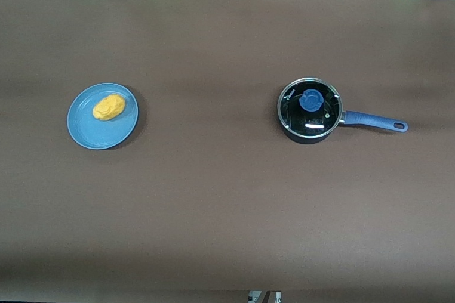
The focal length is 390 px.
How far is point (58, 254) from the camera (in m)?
0.997
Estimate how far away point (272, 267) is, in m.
0.988
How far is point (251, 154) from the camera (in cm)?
108.1
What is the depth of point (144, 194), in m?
1.046
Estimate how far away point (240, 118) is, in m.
1.117
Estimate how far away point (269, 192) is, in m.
1.048
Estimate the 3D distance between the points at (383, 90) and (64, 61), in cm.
96.0
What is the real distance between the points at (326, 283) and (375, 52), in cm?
67.4
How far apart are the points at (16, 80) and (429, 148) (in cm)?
121.3
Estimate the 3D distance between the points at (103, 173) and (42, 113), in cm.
26.4
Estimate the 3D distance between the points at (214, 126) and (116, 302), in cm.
50.6
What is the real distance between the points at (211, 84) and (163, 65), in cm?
16.1
